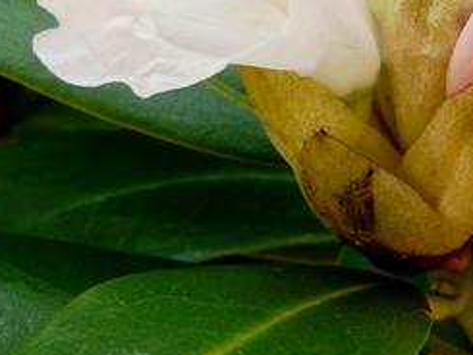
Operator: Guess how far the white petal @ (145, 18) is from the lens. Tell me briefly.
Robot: It's 19.8 centimeters away.
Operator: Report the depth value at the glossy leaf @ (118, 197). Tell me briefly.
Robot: It's 25.3 centimeters away.
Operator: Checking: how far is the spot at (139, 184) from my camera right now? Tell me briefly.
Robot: The depth is 25.6 centimeters.
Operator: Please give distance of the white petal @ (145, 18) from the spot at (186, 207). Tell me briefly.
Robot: About 6.1 centimeters.
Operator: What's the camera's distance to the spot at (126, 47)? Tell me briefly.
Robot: It's about 19.6 centimeters away.
